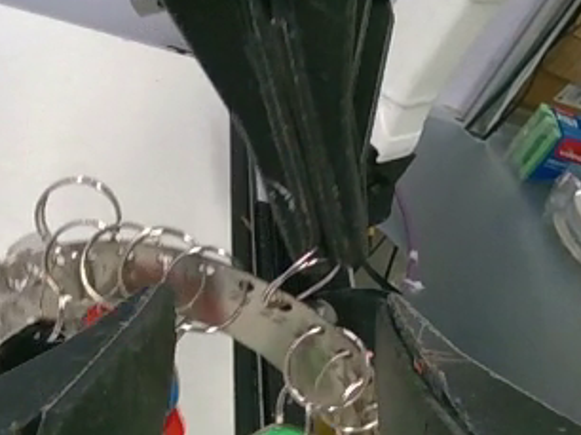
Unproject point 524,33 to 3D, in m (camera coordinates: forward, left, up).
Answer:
(0.849, -0.268, 0.210)

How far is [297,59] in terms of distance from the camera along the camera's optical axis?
158 mm

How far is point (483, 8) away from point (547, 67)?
47.0 cm

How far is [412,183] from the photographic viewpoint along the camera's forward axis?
806 millimetres

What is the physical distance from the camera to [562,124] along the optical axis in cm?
86.2

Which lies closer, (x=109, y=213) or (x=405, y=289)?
(x=109, y=213)

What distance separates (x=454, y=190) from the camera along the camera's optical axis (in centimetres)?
82.4

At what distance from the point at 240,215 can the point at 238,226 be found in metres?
0.015

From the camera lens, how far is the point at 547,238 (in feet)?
2.730

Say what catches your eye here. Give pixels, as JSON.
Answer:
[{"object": "red key", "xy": [168, 430]}, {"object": "band", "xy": [259, 308]}]

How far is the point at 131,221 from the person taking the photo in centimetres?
62.0

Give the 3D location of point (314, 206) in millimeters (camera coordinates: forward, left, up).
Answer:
(175, -6, 3)

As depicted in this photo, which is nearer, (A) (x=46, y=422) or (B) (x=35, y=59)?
(A) (x=46, y=422)

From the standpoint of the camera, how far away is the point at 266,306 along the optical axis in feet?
0.643

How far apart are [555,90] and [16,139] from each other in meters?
0.686

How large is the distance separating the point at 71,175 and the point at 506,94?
20.75 inches

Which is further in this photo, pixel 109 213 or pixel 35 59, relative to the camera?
pixel 35 59

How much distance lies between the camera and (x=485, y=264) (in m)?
0.758
